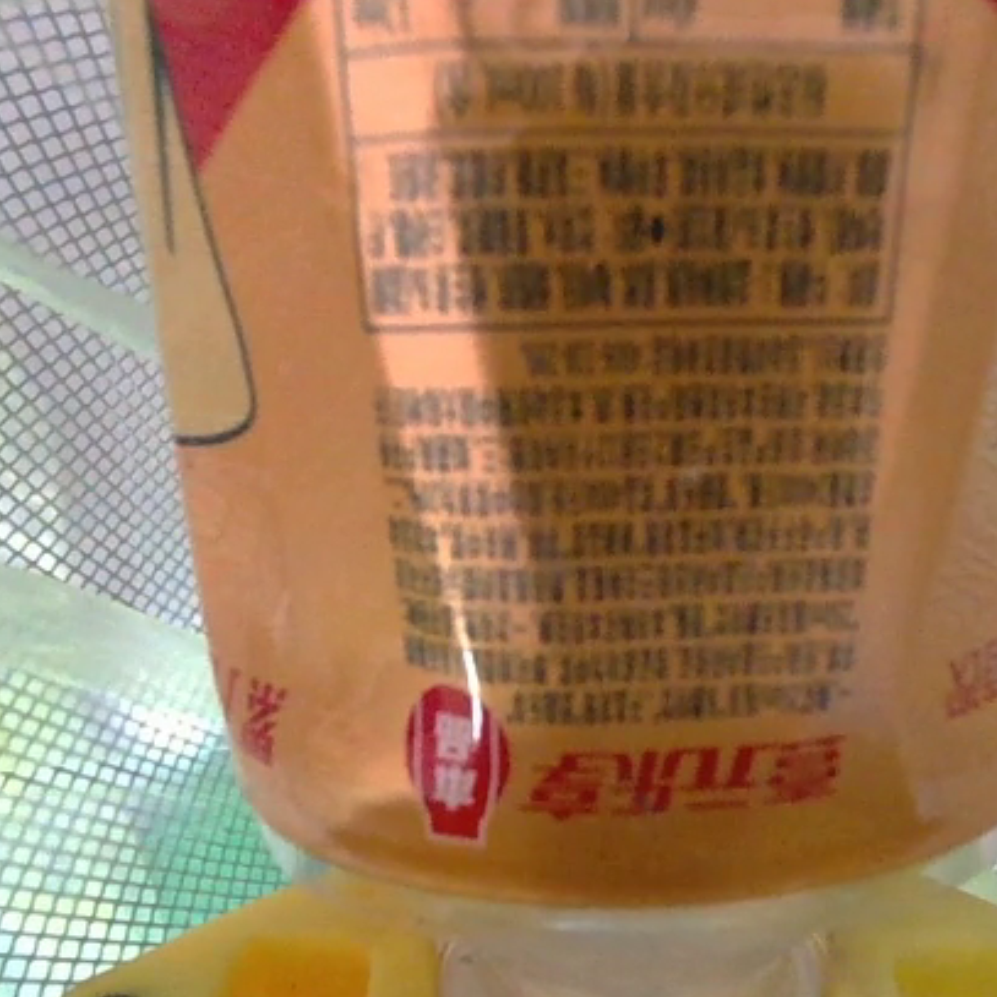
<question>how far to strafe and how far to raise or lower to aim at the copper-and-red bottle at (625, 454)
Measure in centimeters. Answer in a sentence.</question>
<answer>In the wrist camera view, aligning the jaws with the copper-and-red bottle at (625, 454) takes a move of 0.1 cm to the left and 5.2 cm up.</answer>
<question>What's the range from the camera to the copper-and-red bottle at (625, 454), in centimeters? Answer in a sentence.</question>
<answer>The estimated depth of the copper-and-red bottle at (625, 454) from the camera is 5.5 cm.</answer>
